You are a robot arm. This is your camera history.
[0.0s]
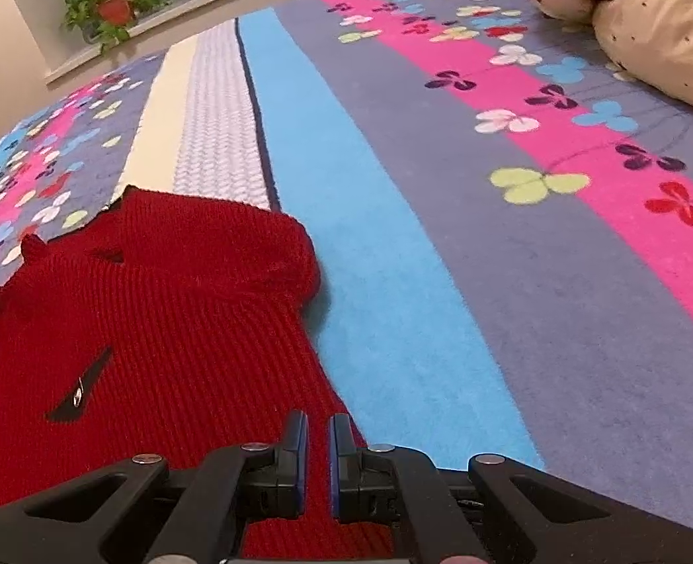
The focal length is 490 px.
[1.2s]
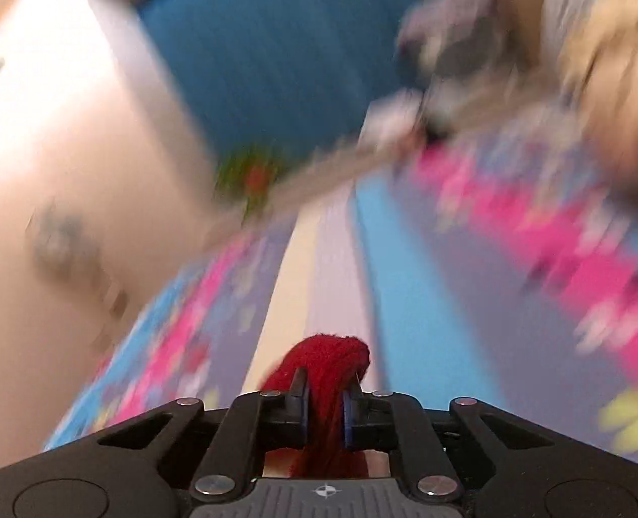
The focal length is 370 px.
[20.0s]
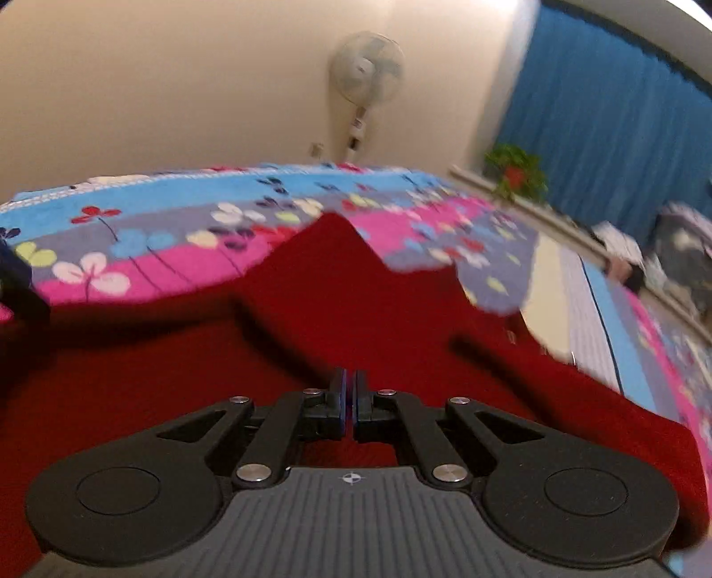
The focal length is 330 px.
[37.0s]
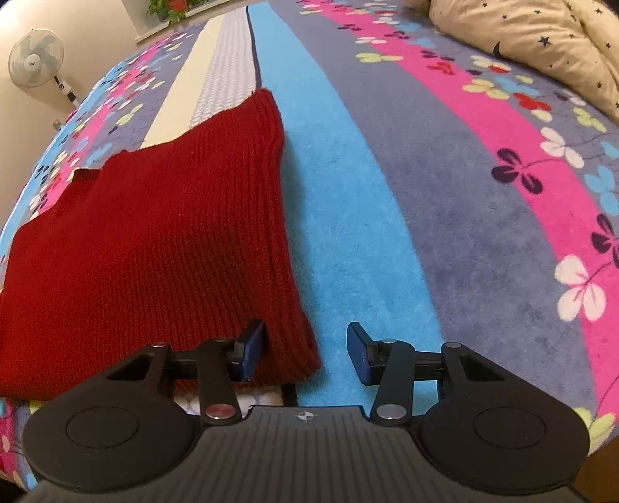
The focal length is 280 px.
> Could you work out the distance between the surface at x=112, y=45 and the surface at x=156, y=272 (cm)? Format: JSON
{"result_cm": 221.5}
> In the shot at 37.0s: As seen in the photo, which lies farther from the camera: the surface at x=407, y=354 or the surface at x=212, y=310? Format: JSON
{"result": "surface at x=212, y=310"}
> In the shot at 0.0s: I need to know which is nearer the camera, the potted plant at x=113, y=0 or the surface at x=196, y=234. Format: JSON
{"result": "surface at x=196, y=234"}
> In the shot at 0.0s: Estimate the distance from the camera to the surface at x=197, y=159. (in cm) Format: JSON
{"result_cm": 56.1}
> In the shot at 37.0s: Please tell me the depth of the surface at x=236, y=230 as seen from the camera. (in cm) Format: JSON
{"result_cm": 15.4}
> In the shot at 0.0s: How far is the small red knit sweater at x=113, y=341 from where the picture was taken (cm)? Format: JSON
{"result_cm": 30.9}
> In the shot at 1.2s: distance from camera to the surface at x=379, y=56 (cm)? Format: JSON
{"result_cm": 207.2}
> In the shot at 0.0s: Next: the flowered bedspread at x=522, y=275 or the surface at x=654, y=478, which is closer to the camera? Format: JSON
{"result": "surface at x=654, y=478"}
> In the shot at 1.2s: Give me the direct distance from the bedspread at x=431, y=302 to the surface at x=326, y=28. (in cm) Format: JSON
{"result_cm": 215.9}
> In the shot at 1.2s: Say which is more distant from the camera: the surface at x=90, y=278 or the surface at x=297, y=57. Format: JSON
{"result": "surface at x=297, y=57"}
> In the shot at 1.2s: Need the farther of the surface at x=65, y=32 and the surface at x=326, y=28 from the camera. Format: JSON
{"result": "surface at x=326, y=28"}
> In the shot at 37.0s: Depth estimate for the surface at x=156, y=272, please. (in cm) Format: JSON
{"result_cm": 15.5}
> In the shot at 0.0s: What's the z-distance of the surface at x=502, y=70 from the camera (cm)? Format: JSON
{"result_cm": 55.0}
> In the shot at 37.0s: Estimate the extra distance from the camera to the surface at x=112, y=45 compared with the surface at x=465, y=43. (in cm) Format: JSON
{"result_cm": 82.2}
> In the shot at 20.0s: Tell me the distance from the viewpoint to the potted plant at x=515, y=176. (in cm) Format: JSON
{"result_cm": 172.1}
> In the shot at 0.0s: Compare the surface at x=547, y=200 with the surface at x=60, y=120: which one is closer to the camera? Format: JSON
{"result": "surface at x=547, y=200"}
